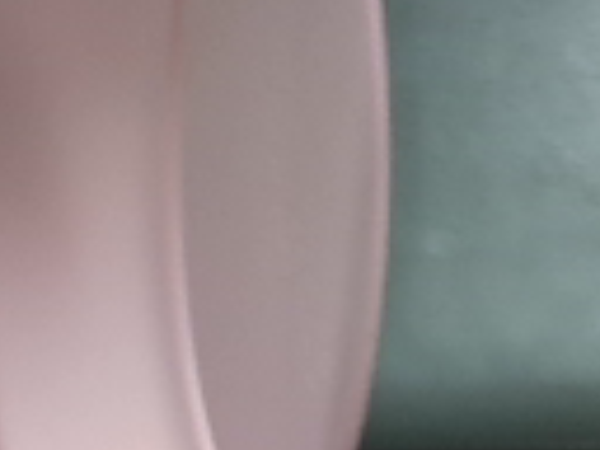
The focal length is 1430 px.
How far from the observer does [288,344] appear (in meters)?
0.20

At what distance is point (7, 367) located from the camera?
0.445 feet

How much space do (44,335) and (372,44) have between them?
11.8 cm

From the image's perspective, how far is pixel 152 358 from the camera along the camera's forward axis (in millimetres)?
147

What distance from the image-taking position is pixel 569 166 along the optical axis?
287 mm

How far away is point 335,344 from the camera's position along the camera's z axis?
22.2 cm

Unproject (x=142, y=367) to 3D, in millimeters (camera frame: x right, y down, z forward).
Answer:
(-16, 15, 147)

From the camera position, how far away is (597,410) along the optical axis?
0.975ft

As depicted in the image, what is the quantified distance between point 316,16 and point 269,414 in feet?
0.19

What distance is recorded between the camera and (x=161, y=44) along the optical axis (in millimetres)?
145

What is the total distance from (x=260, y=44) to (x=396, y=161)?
0.11 metres

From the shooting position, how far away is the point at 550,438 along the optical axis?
298 mm

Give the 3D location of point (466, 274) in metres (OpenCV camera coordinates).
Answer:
(0.033, 0.010, 0.291)

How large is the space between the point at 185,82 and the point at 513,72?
0.468 feet

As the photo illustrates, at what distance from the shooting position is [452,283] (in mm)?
291

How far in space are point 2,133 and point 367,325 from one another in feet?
0.38

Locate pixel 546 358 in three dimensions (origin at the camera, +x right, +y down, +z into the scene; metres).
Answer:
(0.049, 0.026, 0.295)

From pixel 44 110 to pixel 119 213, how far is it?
0.01 meters
